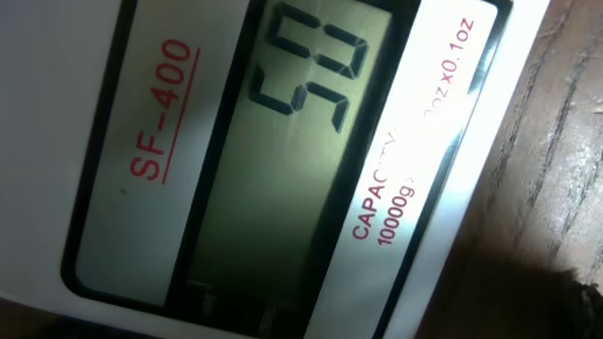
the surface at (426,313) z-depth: 3.6 in.
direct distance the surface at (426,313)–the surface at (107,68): 3.0 in.
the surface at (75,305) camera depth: 3.2 in.
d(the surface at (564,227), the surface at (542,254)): 0.3 in.
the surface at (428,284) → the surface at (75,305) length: 2.5 in.
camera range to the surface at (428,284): 3.2 in.
